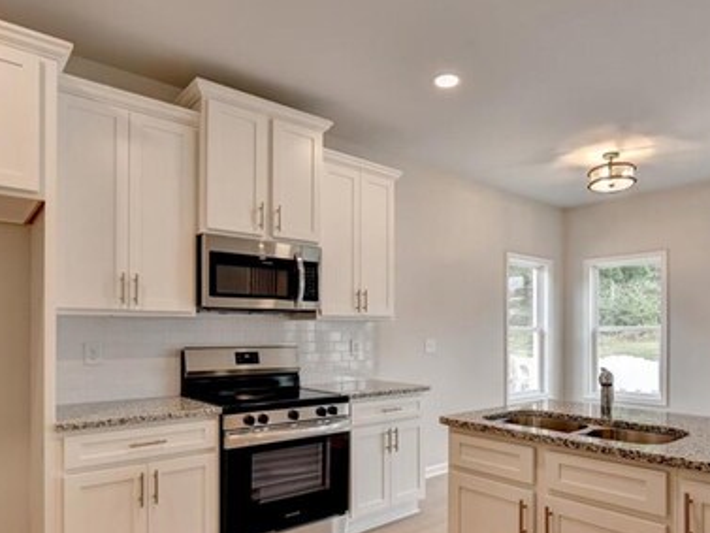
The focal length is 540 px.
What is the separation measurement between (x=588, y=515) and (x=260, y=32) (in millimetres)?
2543

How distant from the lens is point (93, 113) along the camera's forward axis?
2.70 metres

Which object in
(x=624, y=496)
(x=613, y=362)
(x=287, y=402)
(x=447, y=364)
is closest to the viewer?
(x=624, y=496)

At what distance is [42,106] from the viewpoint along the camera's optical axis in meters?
2.34

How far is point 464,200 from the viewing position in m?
5.05

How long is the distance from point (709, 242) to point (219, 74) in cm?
456

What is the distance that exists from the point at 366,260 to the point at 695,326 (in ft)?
11.2

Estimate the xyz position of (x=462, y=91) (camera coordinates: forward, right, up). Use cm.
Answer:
(331, 65, 104)

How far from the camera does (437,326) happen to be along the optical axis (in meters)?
4.68

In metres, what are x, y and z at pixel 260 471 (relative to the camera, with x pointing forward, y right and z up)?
(2.80, -0.50, -1.10)

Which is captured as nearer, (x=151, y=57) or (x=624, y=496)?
(x=624, y=496)

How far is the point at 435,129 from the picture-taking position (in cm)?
392

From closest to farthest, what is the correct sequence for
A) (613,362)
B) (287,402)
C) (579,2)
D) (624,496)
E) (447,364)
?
(624,496), (579,2), (287,402), (447,364), (613,362)

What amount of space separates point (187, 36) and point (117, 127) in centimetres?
56

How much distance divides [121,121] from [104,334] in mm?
1113

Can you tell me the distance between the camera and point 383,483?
343 centimetres

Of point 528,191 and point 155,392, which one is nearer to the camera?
point 155,392

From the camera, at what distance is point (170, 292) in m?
2.86

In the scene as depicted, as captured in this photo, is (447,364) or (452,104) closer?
(452,104)

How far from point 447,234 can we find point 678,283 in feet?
7.80

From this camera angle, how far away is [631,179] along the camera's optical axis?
3.97 metres

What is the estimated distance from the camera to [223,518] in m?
2.65

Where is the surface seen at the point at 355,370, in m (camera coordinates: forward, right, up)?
(4.04, 0.00, -0.80)
